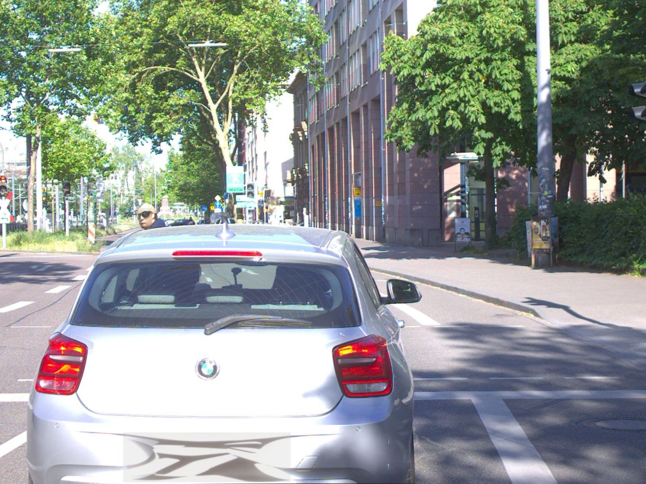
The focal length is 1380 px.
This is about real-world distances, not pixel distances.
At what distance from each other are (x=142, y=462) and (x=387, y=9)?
2557 inches

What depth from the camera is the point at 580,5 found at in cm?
3664

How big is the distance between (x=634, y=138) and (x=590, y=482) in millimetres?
29830

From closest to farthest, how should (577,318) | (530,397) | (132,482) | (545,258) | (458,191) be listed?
(132,482) → (530,397) → (577,318) → (545,258) → (458,191)

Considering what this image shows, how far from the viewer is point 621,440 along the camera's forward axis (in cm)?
919

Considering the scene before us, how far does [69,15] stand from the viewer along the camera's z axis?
60339 mm

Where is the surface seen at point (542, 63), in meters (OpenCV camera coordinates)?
(5.89, -4.76, 37.20)

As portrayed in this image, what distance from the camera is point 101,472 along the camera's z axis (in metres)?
5.72

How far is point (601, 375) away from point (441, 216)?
45879mm

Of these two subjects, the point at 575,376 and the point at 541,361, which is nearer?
the point at 575,376

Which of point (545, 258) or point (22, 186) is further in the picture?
point (22, 186)

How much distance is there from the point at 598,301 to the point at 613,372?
870cm

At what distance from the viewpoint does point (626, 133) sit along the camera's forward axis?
119ft

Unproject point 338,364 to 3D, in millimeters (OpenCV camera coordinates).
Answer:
(64, 513, 5832)

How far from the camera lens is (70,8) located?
195ft

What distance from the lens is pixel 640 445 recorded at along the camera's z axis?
30.1 ft

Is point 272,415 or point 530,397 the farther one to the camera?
point 530,397

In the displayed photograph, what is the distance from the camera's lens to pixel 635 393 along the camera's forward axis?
11708mm

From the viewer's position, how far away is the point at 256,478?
5.86 meters

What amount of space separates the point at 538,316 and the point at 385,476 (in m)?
14.9

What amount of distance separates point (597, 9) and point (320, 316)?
3183 centimetres

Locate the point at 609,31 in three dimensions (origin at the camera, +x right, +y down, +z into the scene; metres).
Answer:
(7.53, -5.51, 36.50)

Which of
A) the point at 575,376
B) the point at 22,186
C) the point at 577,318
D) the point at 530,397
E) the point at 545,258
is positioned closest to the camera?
the point at 530,397
